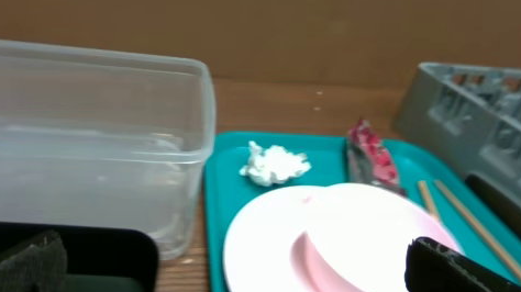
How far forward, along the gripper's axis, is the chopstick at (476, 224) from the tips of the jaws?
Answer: Approximately 218mm.
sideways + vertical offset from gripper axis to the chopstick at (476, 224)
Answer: 252mm right and 186mm down.
